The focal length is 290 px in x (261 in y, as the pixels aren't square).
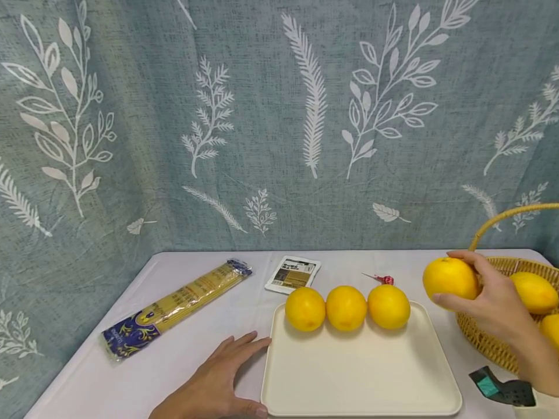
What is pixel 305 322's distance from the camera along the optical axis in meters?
0.51

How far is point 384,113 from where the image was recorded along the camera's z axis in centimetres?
52.1

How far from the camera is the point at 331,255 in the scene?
2.410ft

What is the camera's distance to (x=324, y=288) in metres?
0.61

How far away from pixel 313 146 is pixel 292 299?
33.0 centimetres

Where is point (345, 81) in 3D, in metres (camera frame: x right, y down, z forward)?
(0.116, -0.250, 0.493)

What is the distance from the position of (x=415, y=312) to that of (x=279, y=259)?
33.7 cm

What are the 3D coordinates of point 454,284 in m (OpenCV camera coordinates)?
(0.246, 0.118, 0.380)

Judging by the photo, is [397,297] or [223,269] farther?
[223,269]

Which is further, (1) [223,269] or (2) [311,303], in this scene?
(1) [223,269]

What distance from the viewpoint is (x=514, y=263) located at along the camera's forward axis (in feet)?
1.79

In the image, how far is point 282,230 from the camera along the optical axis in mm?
712

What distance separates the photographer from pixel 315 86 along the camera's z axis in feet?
1.65

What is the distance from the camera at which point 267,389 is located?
1.501ft

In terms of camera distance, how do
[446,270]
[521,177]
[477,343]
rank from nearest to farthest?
[446,270] < [477,343] < [521,177]

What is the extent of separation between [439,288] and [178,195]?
576 millimetres

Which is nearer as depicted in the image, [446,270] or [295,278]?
[446,270]

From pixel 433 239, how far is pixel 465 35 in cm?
48.3

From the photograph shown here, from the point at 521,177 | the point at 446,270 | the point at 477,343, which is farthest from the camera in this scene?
the point at 521,177

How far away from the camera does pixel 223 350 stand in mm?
502

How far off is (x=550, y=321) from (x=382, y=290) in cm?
27.2

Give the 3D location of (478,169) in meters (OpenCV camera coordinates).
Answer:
(0.420, -0.093, 0.563)

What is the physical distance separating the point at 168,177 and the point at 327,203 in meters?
0.36
